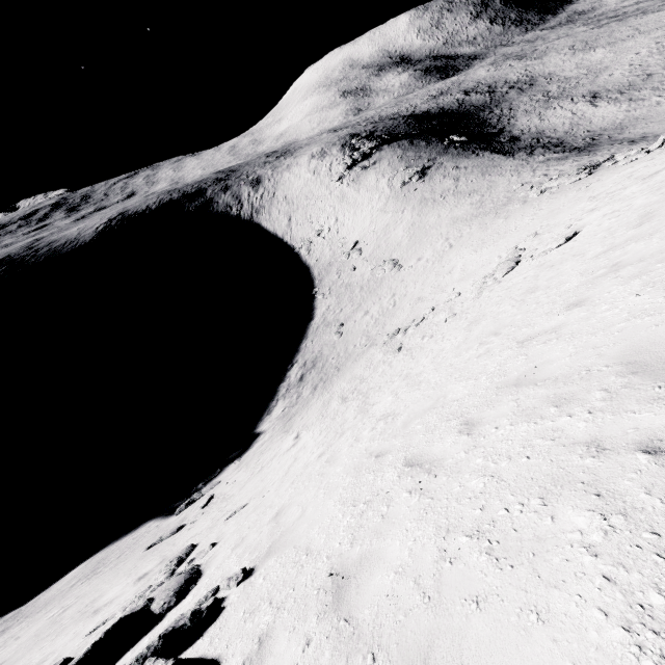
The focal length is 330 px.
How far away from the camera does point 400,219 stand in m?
44.8

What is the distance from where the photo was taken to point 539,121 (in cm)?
5184

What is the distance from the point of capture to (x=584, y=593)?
203 centimetres

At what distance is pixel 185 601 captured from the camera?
6867mm

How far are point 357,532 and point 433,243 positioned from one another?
35.0 metres

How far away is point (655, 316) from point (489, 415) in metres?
2.53

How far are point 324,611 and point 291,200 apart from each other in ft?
208

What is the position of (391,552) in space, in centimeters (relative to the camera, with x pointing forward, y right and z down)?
(381, 67, 252)

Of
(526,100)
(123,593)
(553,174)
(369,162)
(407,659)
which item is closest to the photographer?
(407,659)

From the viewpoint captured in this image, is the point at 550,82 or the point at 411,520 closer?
the point at 411,520

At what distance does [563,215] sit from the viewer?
19.0 metres

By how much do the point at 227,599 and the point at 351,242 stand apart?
1864 inches

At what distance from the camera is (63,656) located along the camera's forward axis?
26.4 ft

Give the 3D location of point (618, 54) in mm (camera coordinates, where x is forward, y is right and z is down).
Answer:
(60438, 52033, -50522)

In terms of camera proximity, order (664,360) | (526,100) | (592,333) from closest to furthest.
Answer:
(664,360)
(592,333)
(526,100)

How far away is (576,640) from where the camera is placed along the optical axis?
1856 mm

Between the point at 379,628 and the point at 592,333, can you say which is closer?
the point at 379,628

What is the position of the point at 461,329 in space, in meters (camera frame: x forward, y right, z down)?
(14.42, 5.61, -0.11)

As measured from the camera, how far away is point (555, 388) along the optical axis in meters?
4.61

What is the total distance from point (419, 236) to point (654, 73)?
46176 millimetres

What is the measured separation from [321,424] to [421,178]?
42.4 m

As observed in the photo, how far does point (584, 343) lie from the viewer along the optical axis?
527 centimetres
